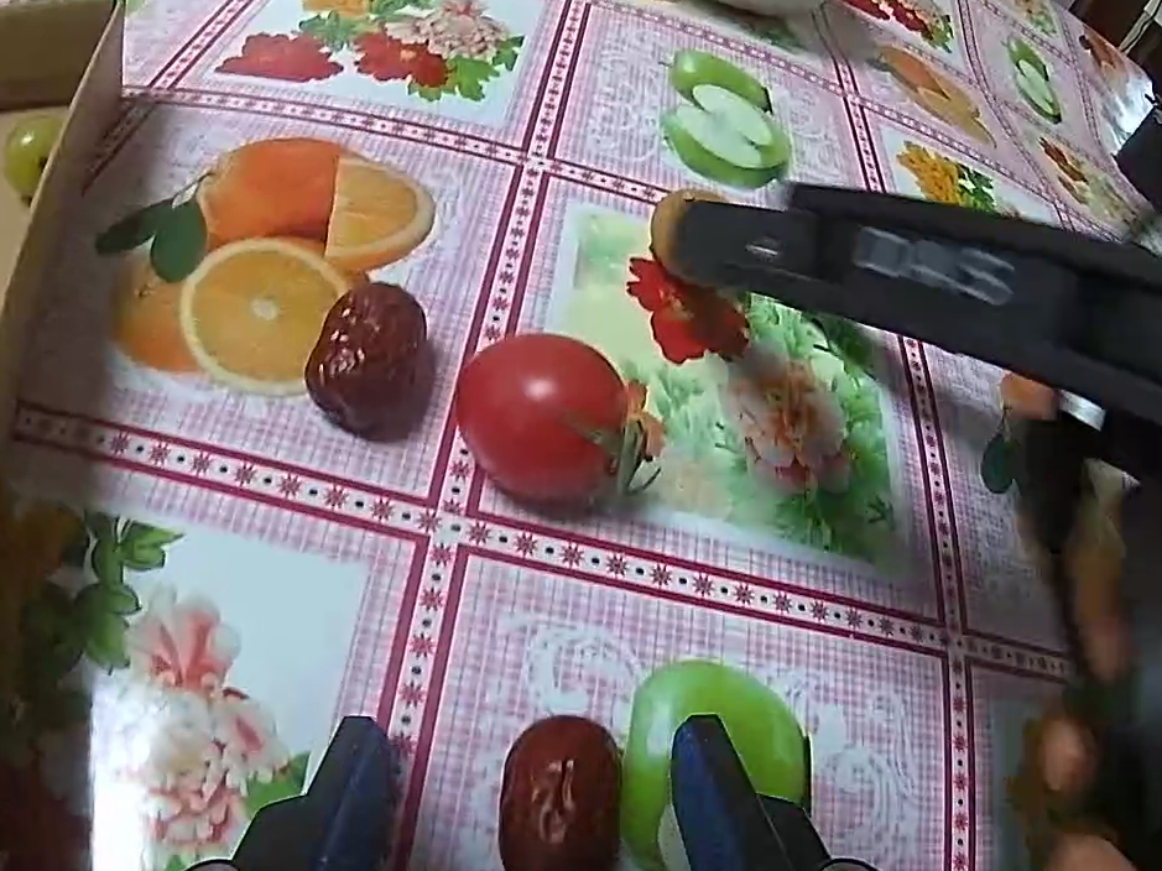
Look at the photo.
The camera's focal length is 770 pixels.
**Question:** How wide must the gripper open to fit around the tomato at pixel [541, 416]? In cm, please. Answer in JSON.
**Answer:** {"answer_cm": 3.0}

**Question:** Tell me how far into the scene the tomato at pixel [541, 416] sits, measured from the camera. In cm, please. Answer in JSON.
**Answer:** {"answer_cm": 13.3}

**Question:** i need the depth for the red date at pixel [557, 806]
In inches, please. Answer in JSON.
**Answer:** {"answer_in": 4.5}

